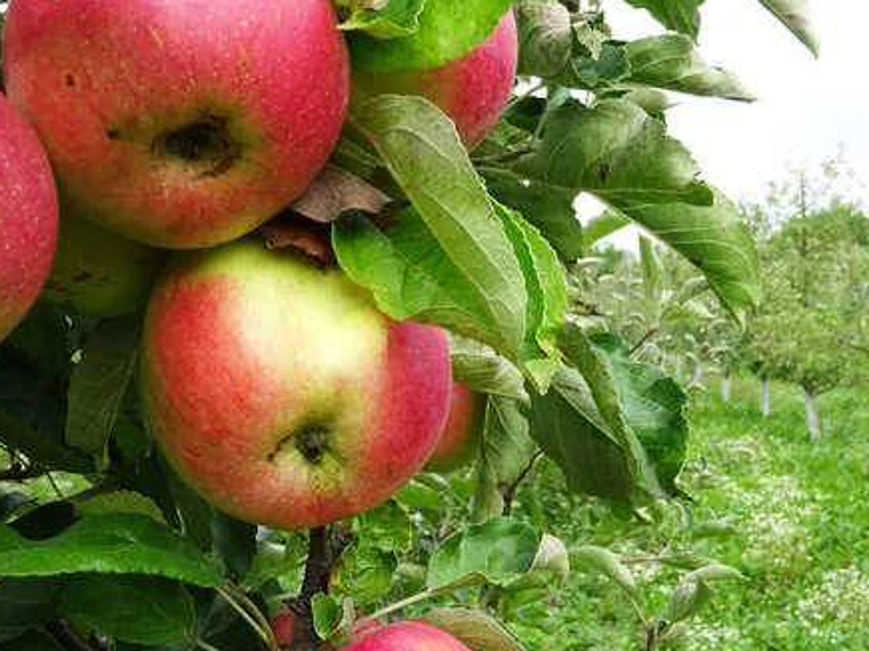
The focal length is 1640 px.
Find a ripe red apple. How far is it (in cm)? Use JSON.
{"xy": [180, 90], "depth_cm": 37.6}
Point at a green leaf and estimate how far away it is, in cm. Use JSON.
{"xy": [76, 554], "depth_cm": 40.9}
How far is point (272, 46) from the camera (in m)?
0.379
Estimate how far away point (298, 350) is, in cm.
42.3
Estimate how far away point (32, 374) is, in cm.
50.7
